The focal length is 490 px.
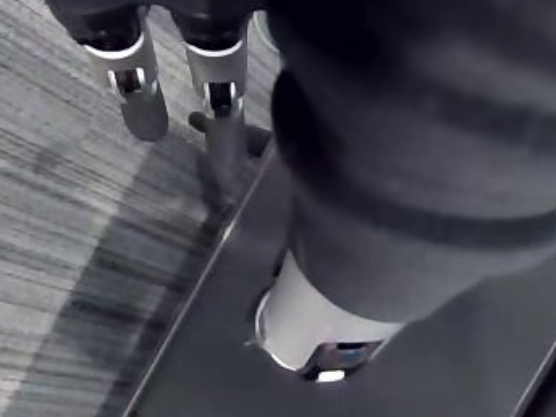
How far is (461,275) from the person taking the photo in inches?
3.47

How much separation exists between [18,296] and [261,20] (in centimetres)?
51.8

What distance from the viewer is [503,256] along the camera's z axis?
0.270 feet

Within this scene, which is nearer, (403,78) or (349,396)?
(403,78)

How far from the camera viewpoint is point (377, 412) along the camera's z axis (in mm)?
331

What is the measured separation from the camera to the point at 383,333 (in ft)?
0.401

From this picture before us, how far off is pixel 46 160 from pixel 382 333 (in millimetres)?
611

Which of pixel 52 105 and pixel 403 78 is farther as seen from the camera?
pixel 52 105

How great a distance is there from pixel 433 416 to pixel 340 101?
293 mm

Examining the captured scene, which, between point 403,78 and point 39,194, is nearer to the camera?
point 403,78

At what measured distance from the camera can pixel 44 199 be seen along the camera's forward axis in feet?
2.120

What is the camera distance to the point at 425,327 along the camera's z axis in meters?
0.330

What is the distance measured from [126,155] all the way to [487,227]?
2.187 ft

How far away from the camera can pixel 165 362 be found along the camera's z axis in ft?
1.663

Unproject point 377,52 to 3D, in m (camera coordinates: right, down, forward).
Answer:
(0.012, -0.019, 0.061)

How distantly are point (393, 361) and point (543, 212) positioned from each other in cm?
28.4

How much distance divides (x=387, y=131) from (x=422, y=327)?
293mm

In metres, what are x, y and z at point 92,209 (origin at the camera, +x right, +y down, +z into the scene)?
(-0.259, 0.002, 0.688)

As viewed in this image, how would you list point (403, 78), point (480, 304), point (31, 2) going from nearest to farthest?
point (403, 78)
point (480, 304)
point (31, 2)

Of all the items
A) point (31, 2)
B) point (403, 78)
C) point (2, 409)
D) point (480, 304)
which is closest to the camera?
point (403, 78)

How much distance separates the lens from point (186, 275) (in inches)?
32.31

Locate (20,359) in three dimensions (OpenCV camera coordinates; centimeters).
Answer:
(-36.9, 21.8, 70.0)

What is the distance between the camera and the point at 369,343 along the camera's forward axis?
0.427ft
